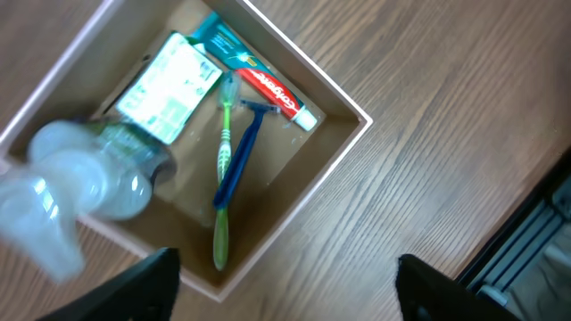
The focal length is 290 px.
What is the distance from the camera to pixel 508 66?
0.343m

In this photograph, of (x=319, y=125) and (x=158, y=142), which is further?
(x=319, y=125)

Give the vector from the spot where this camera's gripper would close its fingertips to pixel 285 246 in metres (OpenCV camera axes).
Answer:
(0.000, 0.067, 0.247)

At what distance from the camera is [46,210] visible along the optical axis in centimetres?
13.5

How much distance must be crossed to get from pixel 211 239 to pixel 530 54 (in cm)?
43.1

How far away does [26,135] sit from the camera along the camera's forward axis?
190mm

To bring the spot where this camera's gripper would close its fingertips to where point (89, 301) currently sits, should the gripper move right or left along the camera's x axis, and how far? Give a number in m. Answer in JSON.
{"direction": "left", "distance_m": 0.040}

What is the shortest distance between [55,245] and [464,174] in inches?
15.93

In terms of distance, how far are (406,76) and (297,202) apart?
0.673ft

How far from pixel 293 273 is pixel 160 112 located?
236 mm

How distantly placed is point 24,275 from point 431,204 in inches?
18.25

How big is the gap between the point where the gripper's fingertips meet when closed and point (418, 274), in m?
0.041

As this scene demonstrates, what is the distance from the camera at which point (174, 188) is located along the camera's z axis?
12.01 inches

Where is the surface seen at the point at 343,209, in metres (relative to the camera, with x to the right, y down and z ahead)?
(0.067, 0.058, 0.345)

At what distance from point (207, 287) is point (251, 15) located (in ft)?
0.679

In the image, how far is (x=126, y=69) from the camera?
0.262m

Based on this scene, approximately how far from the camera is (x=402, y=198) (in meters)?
0.355

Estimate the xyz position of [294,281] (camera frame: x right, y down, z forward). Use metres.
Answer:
(0.010, 0.147, 0.354)

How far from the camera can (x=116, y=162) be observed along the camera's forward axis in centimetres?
19.0

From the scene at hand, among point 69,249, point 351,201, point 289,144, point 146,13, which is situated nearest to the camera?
point 69,249

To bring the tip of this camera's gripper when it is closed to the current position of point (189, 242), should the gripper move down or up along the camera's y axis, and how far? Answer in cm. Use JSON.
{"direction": "down", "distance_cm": 4.1}

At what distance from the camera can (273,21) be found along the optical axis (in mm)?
288

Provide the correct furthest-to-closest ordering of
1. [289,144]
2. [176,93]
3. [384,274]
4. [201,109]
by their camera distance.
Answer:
[384,274]
[289,144]
[201,109]
[176,93]

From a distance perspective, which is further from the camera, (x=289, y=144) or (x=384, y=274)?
(x=384, y=274)

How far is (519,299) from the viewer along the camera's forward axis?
0.396 m

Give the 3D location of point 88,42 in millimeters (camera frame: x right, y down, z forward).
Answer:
(-125, -75, 180)

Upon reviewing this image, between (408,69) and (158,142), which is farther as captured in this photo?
(408,69)
